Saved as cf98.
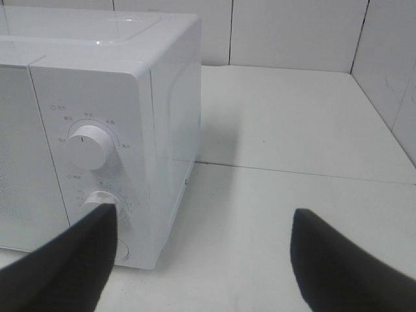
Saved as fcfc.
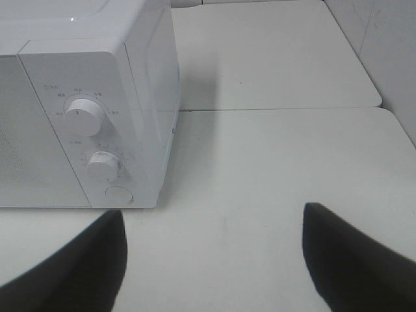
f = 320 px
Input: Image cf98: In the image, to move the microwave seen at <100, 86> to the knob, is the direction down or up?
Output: Down
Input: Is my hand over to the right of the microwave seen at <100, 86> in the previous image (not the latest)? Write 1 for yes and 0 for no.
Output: 1
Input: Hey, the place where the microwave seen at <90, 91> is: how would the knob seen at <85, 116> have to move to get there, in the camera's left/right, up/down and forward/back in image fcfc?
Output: Right by 0.3 in, then up by 1.0 in, then back by 0.2 in
